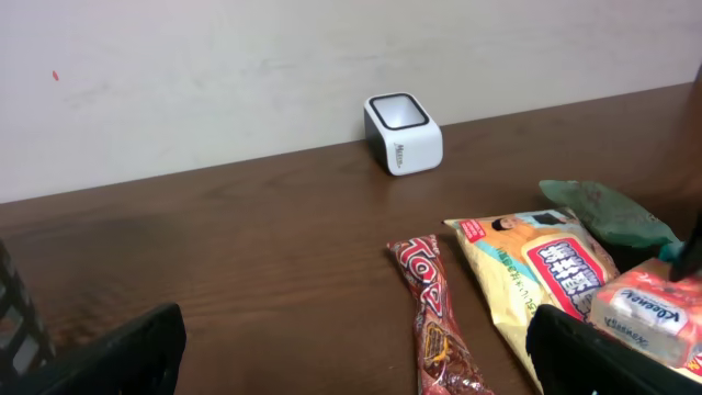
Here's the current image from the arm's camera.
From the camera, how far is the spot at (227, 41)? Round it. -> Roughly 21 inches from the viewpoint.
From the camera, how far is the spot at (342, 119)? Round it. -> Roughly 25 inches from the viewpoint.
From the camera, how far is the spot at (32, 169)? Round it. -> Roughly 21 inches from the viewpoint.
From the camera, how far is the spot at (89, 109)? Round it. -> Roughly 20 inches from the viewpoint.
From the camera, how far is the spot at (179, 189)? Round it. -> Roughly 21 inches from the viewpoint.
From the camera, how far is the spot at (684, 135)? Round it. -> Roughly 23 inches from the viewpoint.
